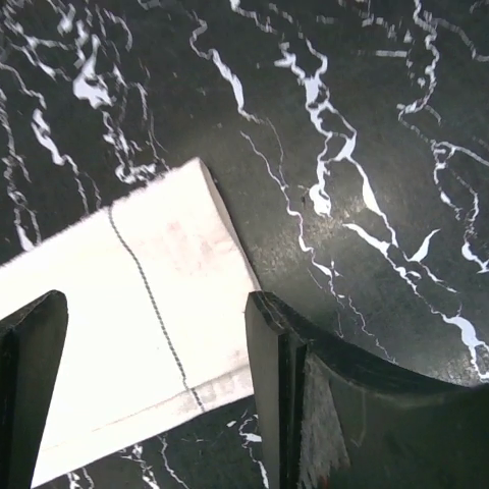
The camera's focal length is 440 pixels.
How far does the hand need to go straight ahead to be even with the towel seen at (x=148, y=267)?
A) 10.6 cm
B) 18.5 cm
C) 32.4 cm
A

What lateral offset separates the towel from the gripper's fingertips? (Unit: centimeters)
1.2 cm to the left

